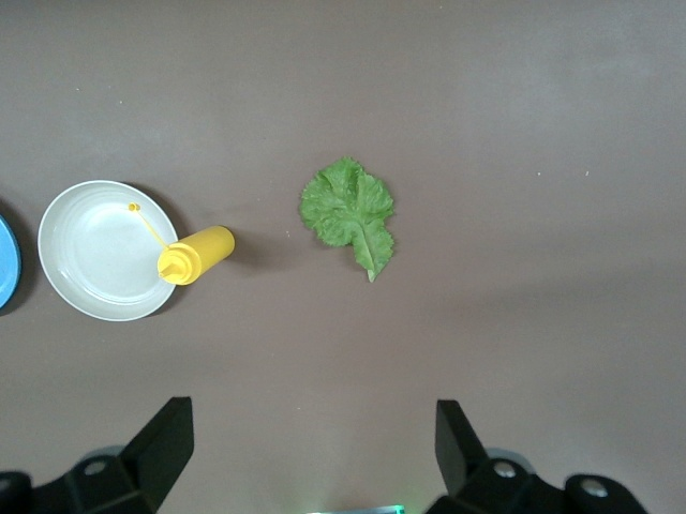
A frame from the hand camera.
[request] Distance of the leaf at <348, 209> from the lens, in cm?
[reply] It's about 56 centimetres away.
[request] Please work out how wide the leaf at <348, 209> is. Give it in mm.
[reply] Close to 143 millimetres.
